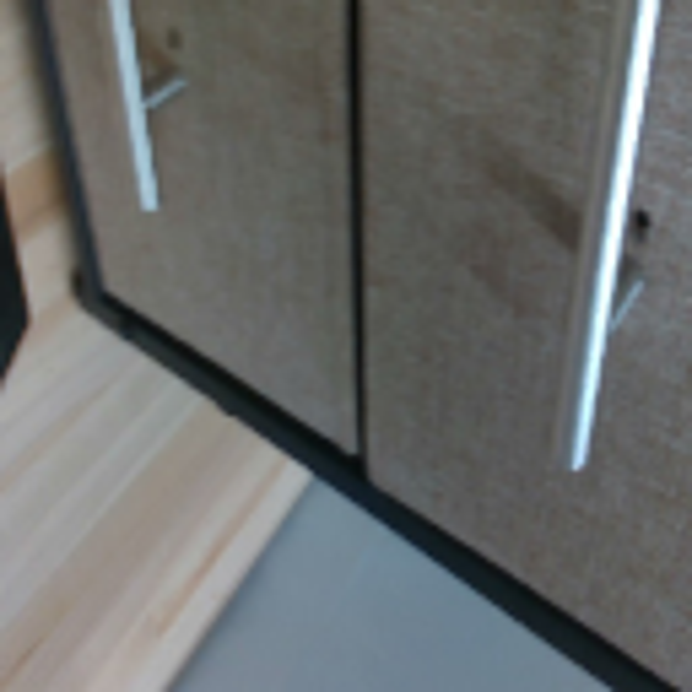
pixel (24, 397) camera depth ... 17.4 inches
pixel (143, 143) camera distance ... 13.2 inches
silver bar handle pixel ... (137, 110)
